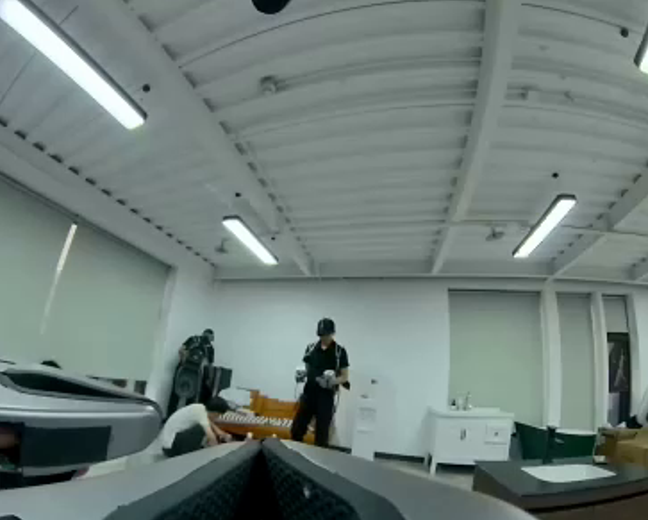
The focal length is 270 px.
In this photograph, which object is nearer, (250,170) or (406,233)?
(250,170)

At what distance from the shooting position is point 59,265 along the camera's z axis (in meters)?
2.22

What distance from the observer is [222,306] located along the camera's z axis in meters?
4.54

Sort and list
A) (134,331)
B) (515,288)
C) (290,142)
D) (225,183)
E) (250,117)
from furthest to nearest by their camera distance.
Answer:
1. (515,288)
2. (134,331)
3. (225,183)
4. (290,142)
5. (250,117)

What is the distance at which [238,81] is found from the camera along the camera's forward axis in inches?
64.84

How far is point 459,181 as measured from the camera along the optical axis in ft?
7.76

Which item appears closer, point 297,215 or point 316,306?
point 297,215

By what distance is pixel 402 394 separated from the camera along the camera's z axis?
347.9 centimetres

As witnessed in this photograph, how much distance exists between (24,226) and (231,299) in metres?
3.33

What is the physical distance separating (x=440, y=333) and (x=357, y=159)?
2692 mm

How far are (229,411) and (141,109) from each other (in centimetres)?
372.8

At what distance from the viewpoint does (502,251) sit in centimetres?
353.4

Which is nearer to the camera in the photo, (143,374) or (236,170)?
(236,170)

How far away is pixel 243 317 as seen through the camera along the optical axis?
439.0 centimetres

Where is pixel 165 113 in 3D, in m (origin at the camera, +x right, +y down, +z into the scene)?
(-1.154, -1.194, 1.804)

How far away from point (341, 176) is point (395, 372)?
268.7cm

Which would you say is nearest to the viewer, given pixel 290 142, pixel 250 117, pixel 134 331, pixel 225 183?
pixel 250 117

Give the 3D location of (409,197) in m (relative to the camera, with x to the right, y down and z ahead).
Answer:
(0.853, -0.627, 2.765)

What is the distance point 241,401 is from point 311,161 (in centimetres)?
339.6

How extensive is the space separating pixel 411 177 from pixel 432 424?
290.9cm

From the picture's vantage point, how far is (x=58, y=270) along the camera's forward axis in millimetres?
2193

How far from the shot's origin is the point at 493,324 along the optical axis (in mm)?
3733

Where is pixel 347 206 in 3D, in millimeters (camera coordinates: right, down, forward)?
(252, -572, 2979)
